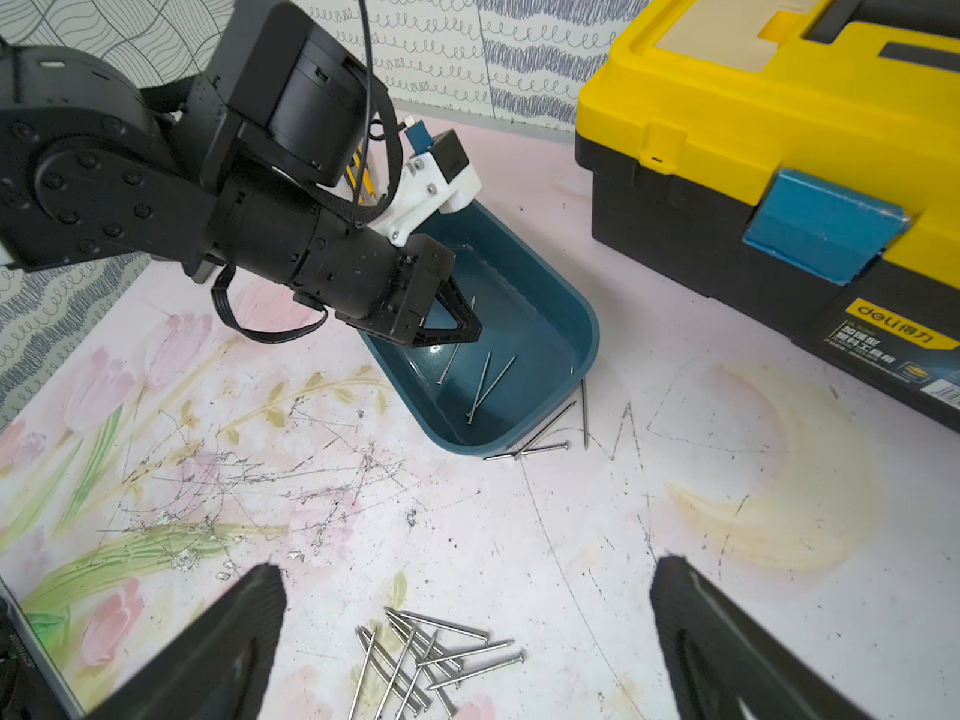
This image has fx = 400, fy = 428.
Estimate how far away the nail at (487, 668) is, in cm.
29.8
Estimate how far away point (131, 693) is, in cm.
6.0
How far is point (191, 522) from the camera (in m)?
0.398
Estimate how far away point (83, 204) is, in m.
0.158
